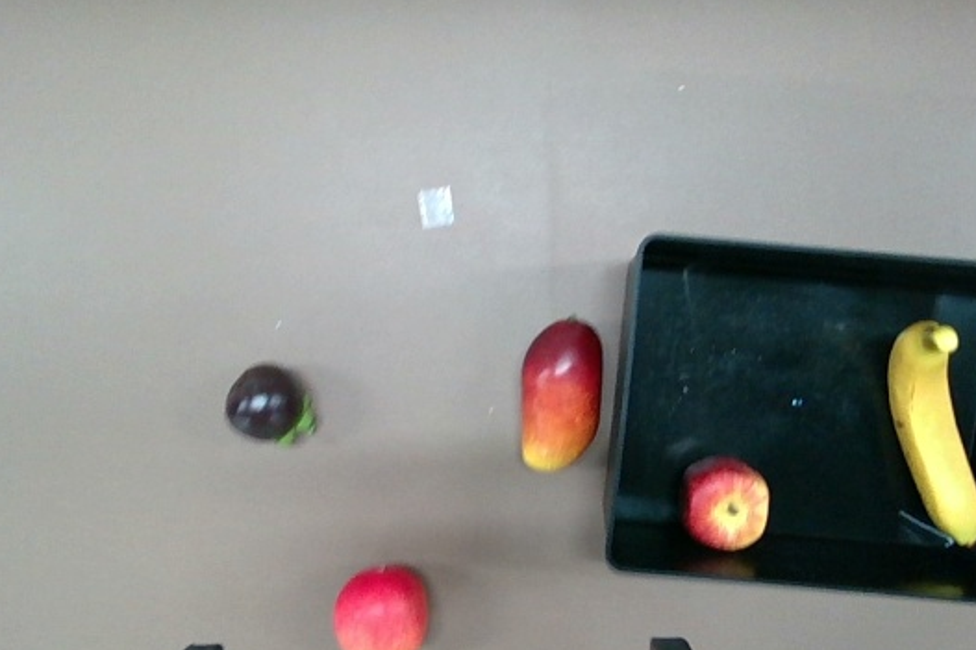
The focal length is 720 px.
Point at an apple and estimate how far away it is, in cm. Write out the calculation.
Location: (726, 493)
Opposite edges: (723, 548), (728, 456)
Apparent size = sqrt((728 - 723)^2 + (548 - 456)^2) = 92 px
Physical size ≈ 7.1 cm
Distance from the camera = focal length * physical size / apparent size = 720 * 7.1 / 92 = 55.6 cm
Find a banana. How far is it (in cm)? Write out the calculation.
Location: (919, 387)
Opposite edges: (917, 323), (947, 532)
Apparent size = sqrt((947 - 917)^2 + (532 - 323)^2) = 211 px
Physical size ≈ 16.7 cm
Distance from the camera = focal length * physical size / apparent size = 720 * 16.7 / 211 = 57.0 cm
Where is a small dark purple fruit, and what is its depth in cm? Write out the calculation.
Location: (269, 406)
Opposite edges: (249, 368), (286, 443)
Apparent size = sqrt((286 - 249)^2 + (443 - 368)^2) = 84 px
Physical size ≈ 6.6 cm
Distance from the camera = focal length * physical size / apparent size = 720 * 6.6 / 84 = 56.6 cm
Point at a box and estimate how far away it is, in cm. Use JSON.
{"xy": [754, 345], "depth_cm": 58.8}
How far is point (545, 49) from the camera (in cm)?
56.2
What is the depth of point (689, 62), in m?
0.560
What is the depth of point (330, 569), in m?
0.624
